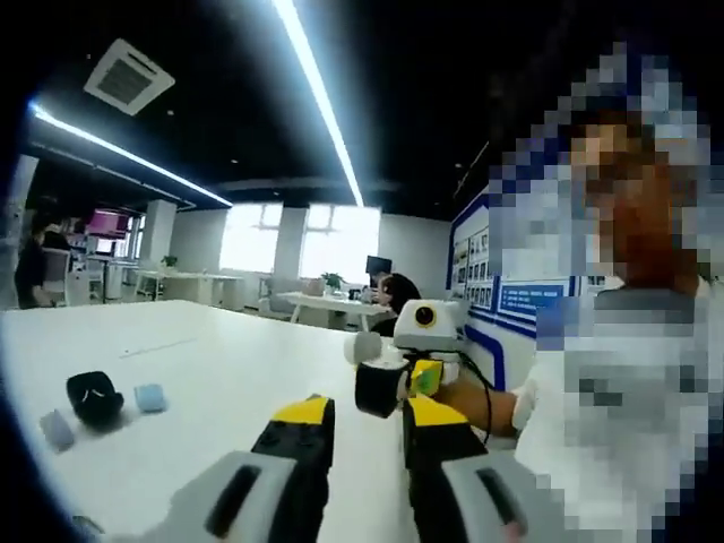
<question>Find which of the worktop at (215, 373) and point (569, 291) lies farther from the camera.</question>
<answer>point (569, 291)</answer>
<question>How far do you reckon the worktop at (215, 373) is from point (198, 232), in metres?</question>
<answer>6.32</answer>
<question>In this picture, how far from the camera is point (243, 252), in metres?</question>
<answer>4.98</answer>
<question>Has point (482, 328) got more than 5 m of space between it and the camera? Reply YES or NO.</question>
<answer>NO</answer>
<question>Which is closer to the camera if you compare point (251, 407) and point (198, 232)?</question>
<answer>point (251, 407)</answer>
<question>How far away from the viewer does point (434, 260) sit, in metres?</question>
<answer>4.85</answer>
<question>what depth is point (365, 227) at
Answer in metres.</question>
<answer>5.00</answer>
